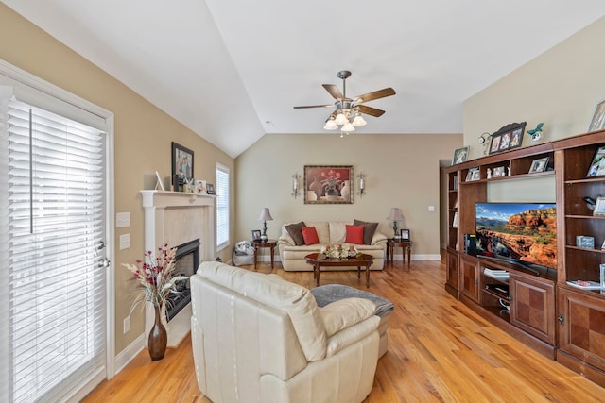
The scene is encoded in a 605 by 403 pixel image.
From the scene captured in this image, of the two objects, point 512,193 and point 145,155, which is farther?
point 512,193

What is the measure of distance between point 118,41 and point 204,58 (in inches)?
30.8

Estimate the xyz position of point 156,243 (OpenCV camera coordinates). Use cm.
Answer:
(-142, 41, 255)

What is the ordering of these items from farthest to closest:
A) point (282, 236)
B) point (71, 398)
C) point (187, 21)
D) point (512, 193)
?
point (282, 236), point (512, 193), point (187, 21), point (71, 398)

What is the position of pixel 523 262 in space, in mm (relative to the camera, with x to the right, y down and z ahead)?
(2399, 668, 2848)

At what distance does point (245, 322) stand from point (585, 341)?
267cm

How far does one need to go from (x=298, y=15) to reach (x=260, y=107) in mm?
2302

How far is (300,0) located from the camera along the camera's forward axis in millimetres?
1985

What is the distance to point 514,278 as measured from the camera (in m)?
2.67

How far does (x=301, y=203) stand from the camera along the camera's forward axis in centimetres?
610

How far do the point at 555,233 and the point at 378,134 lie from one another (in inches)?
163

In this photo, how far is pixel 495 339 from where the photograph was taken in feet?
8.68

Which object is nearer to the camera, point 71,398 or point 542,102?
point 71,398

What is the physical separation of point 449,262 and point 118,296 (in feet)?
13.6

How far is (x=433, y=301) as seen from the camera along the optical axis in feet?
11.9

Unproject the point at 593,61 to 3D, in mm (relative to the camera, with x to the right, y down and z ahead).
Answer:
(2517, -1212, 2270)

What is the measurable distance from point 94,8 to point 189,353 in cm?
273

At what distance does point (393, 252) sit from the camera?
593 centimetres

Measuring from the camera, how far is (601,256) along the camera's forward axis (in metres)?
2.23

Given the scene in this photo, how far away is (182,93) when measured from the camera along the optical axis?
9.64 feet

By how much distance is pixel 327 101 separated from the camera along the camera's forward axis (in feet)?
13.2

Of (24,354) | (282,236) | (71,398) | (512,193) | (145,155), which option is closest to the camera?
(24,354)

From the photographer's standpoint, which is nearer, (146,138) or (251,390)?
(251,390)
